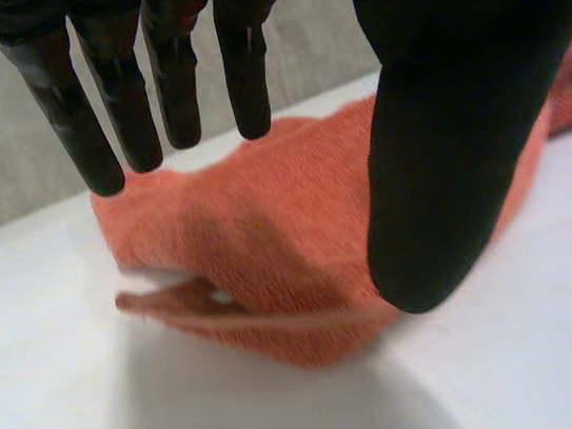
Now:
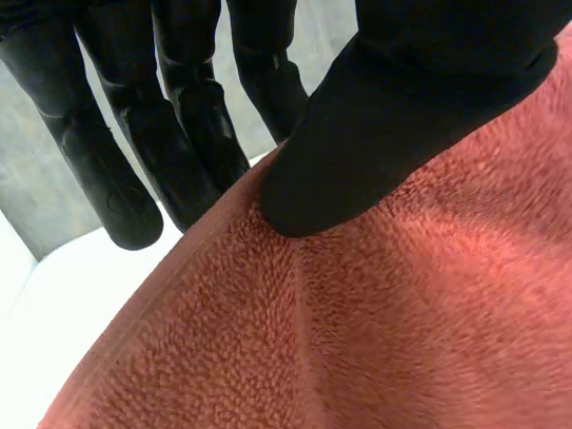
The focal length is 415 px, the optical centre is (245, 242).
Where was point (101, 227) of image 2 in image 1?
[34, 213]
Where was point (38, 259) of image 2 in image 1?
out of view
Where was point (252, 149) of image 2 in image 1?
hidden
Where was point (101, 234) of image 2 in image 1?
[31, 219]
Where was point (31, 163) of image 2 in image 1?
out of view
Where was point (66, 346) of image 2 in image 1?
out of view
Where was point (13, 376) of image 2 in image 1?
out of view
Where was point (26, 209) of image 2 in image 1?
out of view
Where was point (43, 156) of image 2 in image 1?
out of view
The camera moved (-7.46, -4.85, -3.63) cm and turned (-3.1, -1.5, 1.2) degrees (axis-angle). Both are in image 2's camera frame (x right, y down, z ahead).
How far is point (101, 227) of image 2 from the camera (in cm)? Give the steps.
In image 1: (34, 213)
Lens distortion: small
With the camera's turn undone = (34, 213) rotated by (3.1, 1.5, -1.2) degrees = (46, 195)
Disparity in x = 46 - 101 = -55 px
Pixels from centre = 46 - 245 = -199 px
Depth = (focal length × move right - pixels from centre × move ahead) / disparity = (415 × (-7.46) - (-199) × (-3.63)) / (-55) = (-3095.9 - 722.37) / (-55) = -3818.27 / (-55) = 69.4 cm
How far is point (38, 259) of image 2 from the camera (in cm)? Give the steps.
In image 1: out of view, so can't triangulate
Estimated depth ≈ 66.3 cm
